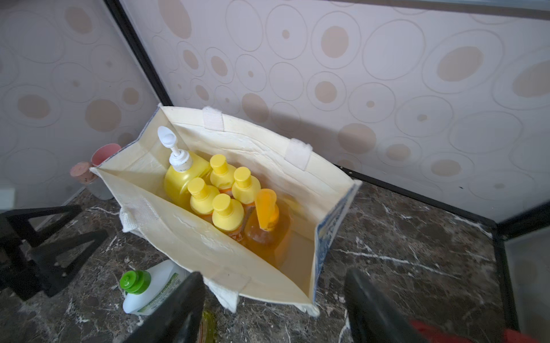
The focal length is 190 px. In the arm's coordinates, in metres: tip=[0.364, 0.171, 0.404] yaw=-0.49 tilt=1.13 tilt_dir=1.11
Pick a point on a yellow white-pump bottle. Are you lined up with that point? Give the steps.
Yellow white-pump bottle: at (190, 167)
Where the gripper would land, going straight down: (283, 321)
Gap right in the picture ≈ -0.163 m
Gap up in the picture ≈ 0.200 m
Picture right, in the arm's axes = (cos(yaw), sin(yaw)) = (cos(-0.49), sin(-0.49)) = (0.882, -0.471)
Picture up, in the arm's axes = (-sin(yaw), cos(yaw)) = (0.471, 0.882)
Move = gap right * picture right + gap up * picture up = -0.163 * (0.882, -0.471) + 0.200 * (0.471, 0.882) = (-0.050, 0.253) m
New position = tip + move = (0.364, 0.171) + (-0.050, 0.253) = (0.314, 0.424) m
Length of the move = sqrt((-0.050)^2 + 0.253^2) = 0.258 m
Lined up (within 0.02 m)? 0.258 >= 0.02, so no
